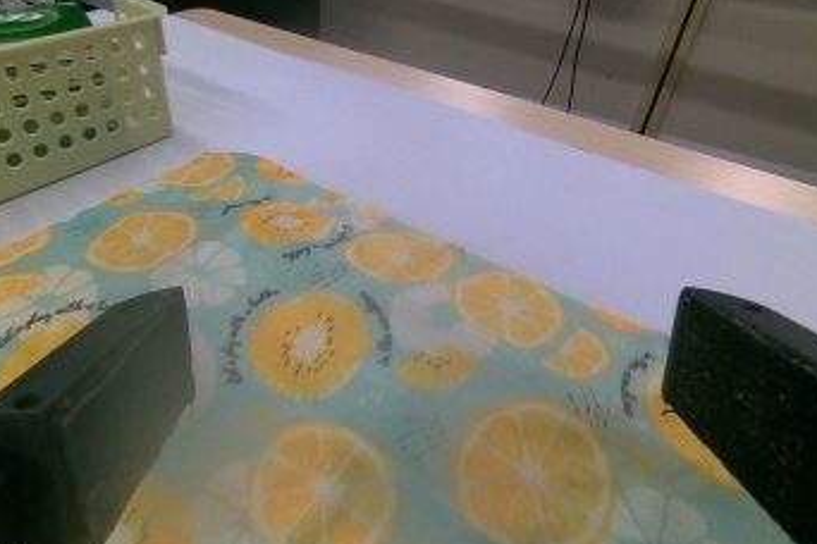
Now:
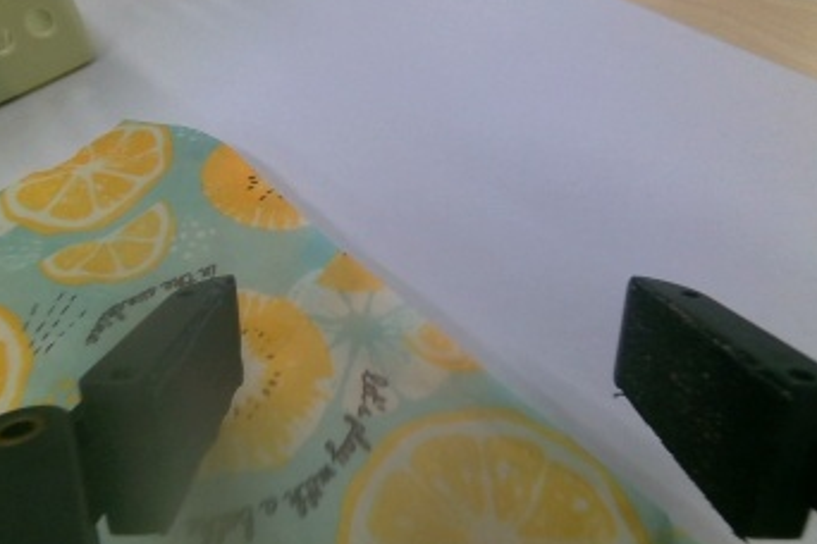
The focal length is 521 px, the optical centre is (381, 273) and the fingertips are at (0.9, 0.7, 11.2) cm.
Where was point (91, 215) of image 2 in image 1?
[205, 183]
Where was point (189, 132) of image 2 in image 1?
[245, 154]
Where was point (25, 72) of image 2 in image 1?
[140, 137]
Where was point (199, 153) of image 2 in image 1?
[252, 160]
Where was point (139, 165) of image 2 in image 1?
[222, 166]
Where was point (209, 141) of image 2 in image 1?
[255, 156]
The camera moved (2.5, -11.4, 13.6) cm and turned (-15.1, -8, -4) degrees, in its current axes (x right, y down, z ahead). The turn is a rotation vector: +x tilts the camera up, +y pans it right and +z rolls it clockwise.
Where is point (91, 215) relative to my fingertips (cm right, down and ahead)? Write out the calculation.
In image 1: (205, 183)
Lens distortion: small
With the camera's turn undone = (205, 183) rotated by (15.1, 8, 4) degrees = (284, 27)
Shift in x = 284 − 91 = 193 px
Pixels from centre = 284 − 381 = -97 px
Depth = (focal length × move right − pixels from centre × move ahead) ÷ shift = (521 × 2.5 − (-97) × 13.6) ÷ 193 = (1302.5 − (-1319.2)) ÷ 193 = 2621.7 ÷ 193 = 13.6 cm
Right of the camera = (x − centre x) × depth ÷ focal length = (91 − 381) × 13.6 ÷ 521 = -7.6 cm
Down from the camera = (y − centre y) × depth ÷ focal length = (215 − 273) × 13.6 ÷ 521 = -1.5 cm
From the fingertips = (right, down, depth) − fingertips = (-7.6, -1.5, 13.6) − (0.9, 0.7, 11.2) = (-8.5, -2.2, 2.4) cm
Would closing now pinch that exact spot? no
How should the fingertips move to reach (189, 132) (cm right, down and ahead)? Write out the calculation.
In image 1: (245, 154)
Lens distortion: small
With the camera's turn undone = (245, 154) rotated by (15.1, 8, 4) degrees = (325, -6)
Shift in y = -6 − 132 = -138 px
Pixels from centre = -6 − 273 = -279 px
Depth = (focal length × move down − pixels from centre × move ahead) ÷ shift = (521 × (-11.4) − (-279) × 13.6) ÷ (-138) = (-5939.4 − (-3794.4)) ÷ (-138) = -2145 ÷ (-138) = 15.5 cm
Right of the camera = (x − centre x) × depth ÷ focal length = (189 − 381) × 15.5 ÷ 521 = -5.7 cm
Down from the camera = (y − centre y) × depth ÷ focal length = (132 − 273) × 15.5 ÷ 521 = -4.2 cm
From the fingertips = (right, down, depth) − fingertips = (-5.7, -4.2, 15.5) − (0.9, 0.7, 11.2) = (-6.6, -4.9, 4.3) cm
Would closing now pinch that exact spot? no
